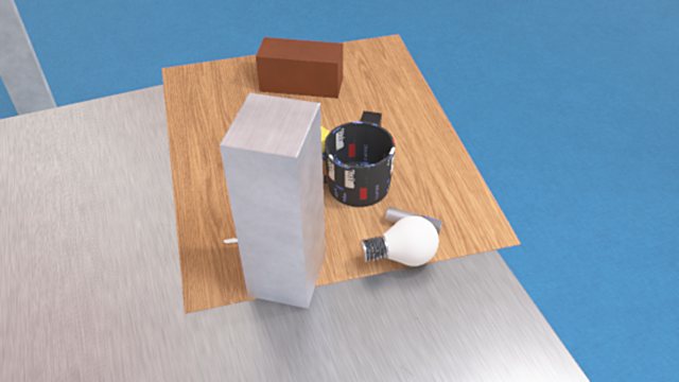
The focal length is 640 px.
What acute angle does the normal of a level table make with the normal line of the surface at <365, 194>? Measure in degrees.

86

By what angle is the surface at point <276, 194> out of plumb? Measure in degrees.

0

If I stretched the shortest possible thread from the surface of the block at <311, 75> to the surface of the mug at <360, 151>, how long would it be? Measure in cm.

14

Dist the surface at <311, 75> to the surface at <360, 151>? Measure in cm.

16

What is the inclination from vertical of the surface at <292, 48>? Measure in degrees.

90

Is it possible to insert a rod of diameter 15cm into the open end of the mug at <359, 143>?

no

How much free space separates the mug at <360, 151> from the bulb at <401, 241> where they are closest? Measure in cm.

6

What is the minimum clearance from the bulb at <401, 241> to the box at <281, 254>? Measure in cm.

4

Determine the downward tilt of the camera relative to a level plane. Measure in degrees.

45

